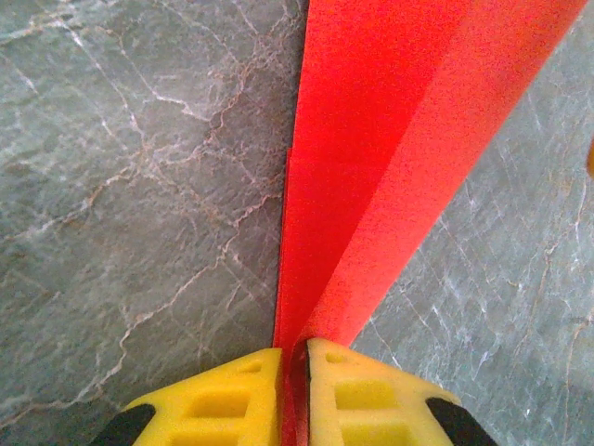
[request] Is the doubled paper seen at (390, 139) located at the right of the gripper, in this picture?
a: Yes b: No
[reply] a
[request] Along the gripper's pointing direction, would the doubled paper seen at (390, 139) lie beyond a 3 centimetres advance?
a: Yes b: No
[reply] a
[request] up or down, end-effector frame, gripper line to the doubled paper seen at (390, 139), how far
a: 4.7 centimetres up b: 4.7 centimetres down
[reply] a
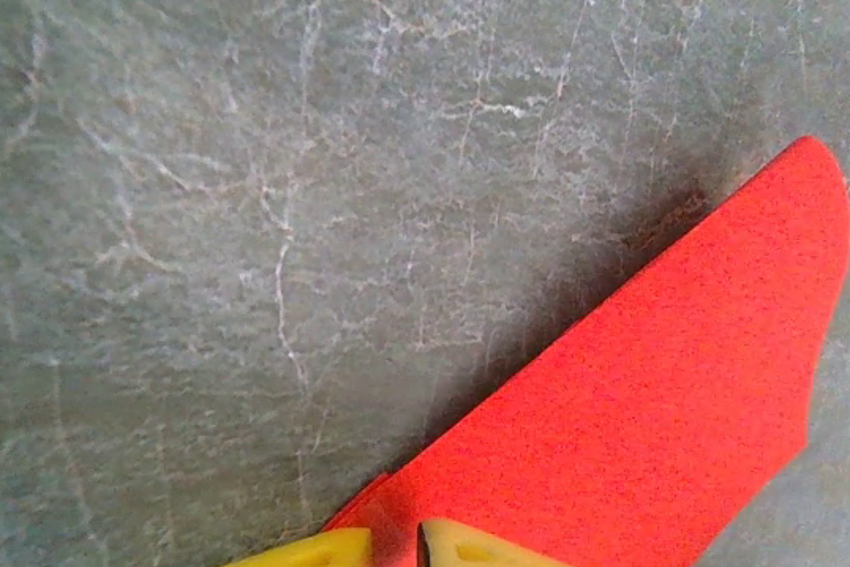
[request] Is the red paper seen at (635, 419) located at the right of the gripper, in this picture?
a: No b: Yes
[reply] b
[request] Along the gripper's pointing direction, would the red paper seen at (635, 419) lie beyond a 2 centimetres advance?
a: No b: Yes
[reply] b
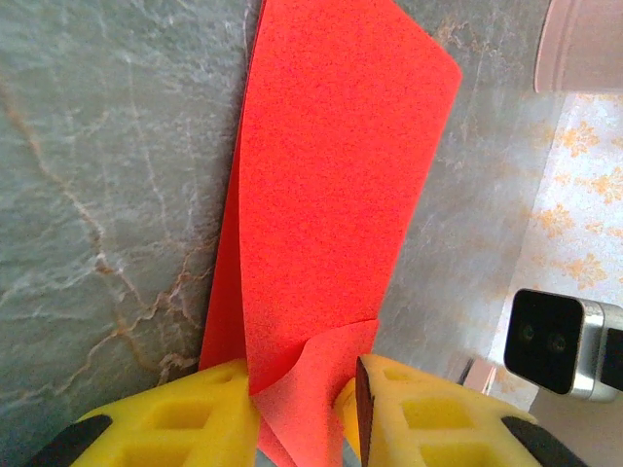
[request] Along the gripper's pointing direction, would the thin bright red paper sheet seen at (331, 195) lie beyond a 7.4 centimetres advance?
a: Yes b: No
[reply] b
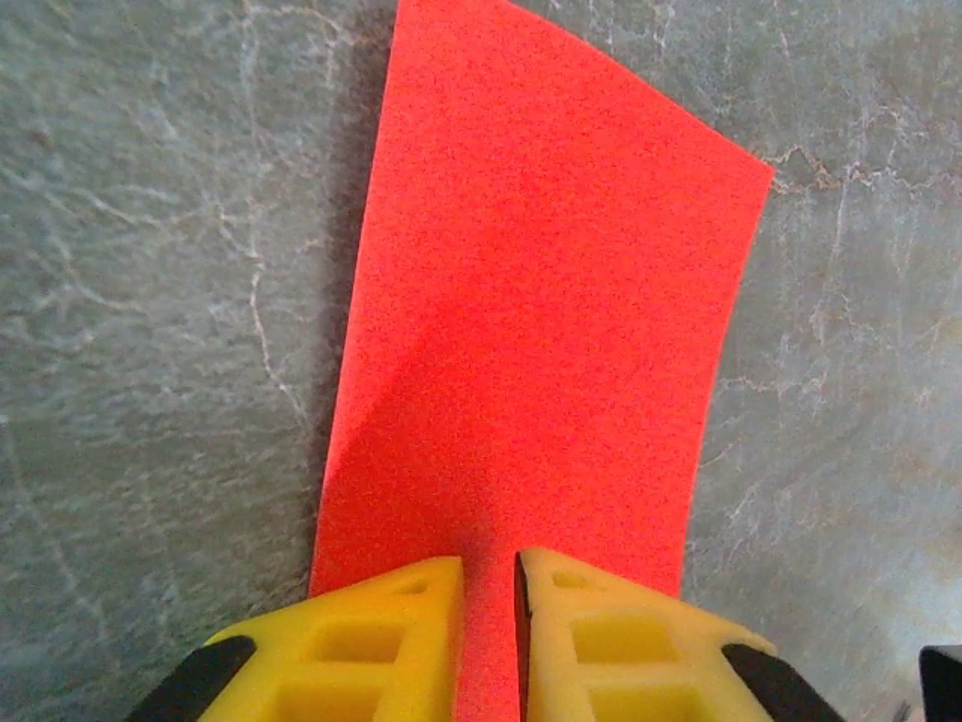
[request] Along the gripper's pointing direction, would the paper seen at (541, 301) lie beyond a 0.8 centimetres advance?
a: Yes b: No
[reply] a
